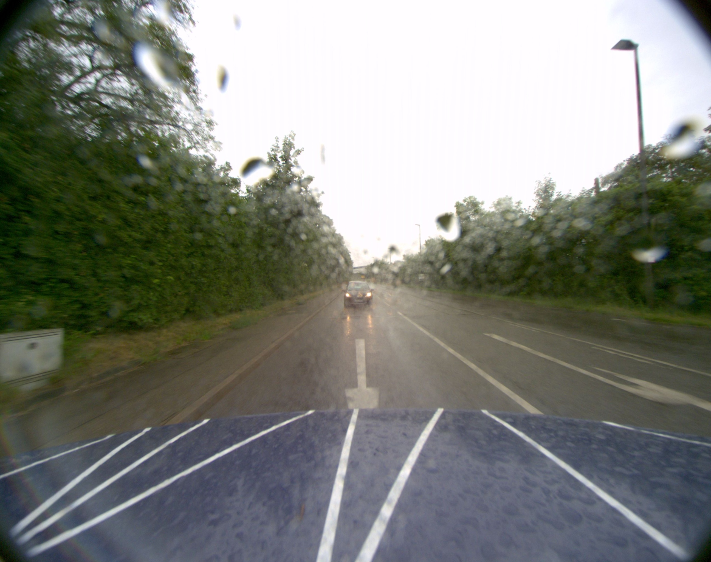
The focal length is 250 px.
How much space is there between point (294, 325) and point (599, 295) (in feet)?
42.1

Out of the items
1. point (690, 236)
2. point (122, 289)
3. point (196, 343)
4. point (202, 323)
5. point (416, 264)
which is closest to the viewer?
point (122, 289)

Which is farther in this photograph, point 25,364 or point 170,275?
point 170,275

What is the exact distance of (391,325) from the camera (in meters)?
8.69

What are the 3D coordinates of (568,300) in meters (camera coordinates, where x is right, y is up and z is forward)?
(10.27, -0.81, 12.10)

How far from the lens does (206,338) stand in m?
7.14

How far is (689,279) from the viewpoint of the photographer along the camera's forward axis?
338 inches

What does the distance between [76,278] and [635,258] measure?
1706cm

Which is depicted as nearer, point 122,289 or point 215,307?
point 122,289

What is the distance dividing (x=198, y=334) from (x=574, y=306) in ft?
48.6

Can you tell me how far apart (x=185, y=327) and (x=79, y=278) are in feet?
11.2

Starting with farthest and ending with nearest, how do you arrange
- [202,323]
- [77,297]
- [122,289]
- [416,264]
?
[416,264]
[202,323]
[122,289]
[77,297]

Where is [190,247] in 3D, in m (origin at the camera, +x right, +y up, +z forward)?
(-5.40, 1.16, 8.10)

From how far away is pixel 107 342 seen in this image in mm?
5381

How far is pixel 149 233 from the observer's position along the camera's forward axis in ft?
21.1

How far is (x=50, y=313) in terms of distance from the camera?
4171 millimetres

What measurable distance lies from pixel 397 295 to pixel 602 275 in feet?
45.4

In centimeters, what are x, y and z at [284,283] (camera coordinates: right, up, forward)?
(-496, 5, 1711)

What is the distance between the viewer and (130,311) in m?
5.59

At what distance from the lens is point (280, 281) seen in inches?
626

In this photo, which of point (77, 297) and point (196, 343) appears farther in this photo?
point (196, 343)

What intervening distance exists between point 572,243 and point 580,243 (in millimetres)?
563

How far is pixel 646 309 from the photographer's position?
9.10 meters
